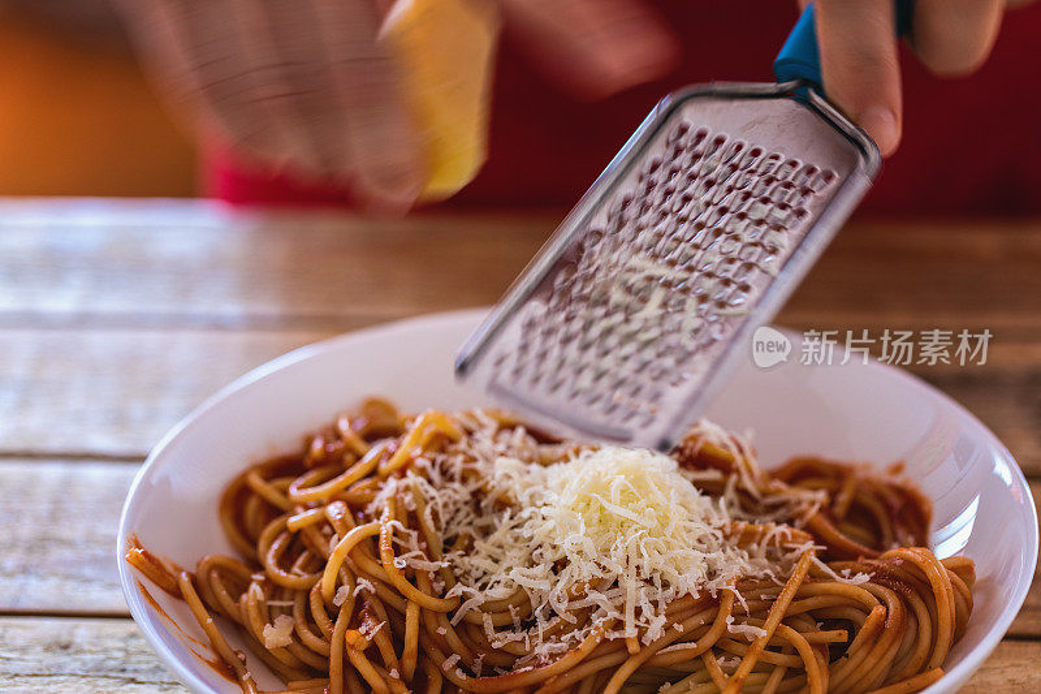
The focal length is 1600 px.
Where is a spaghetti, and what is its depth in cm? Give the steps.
Location: (569, 569)
Opposite edges: (133, 550), (972, 582)
Span in pixels = sqrt((972 - 133)^2 + (582 - 550)^2) = 840 px
Actual span ≈ 20.8 cm
Depth = focal length * actual span / span in pixels = 1600 * 20.8 / 840 = 39.6 cm
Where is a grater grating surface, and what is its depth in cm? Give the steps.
Location: (672, 264)
Opposite edges: (519, 409), (828, 108)
Span in pixels = sqrt((828 - 519)^2 + (409 - 108)^2) = 431 px
Actual span ≈ 10.3 cm
Depth = focal length * actual span / span in pixels = 1600 * 10.3 / 431 = 38.2 cm
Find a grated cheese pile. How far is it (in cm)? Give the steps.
Location: (573, 533)
Opposite edges: (374, 501), (787, 564)
Span in pixels = sqrt((787 - 374)^2 + (564 - 501)^2) = 418 px
Actual span ≈ 10.3 cm
Depth = focal length * actual span / span in pixels = 1600 * 10.3 / 418 = 39.4 cm
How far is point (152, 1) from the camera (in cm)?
49.8
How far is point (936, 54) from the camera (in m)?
0.393
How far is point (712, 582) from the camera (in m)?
0.385
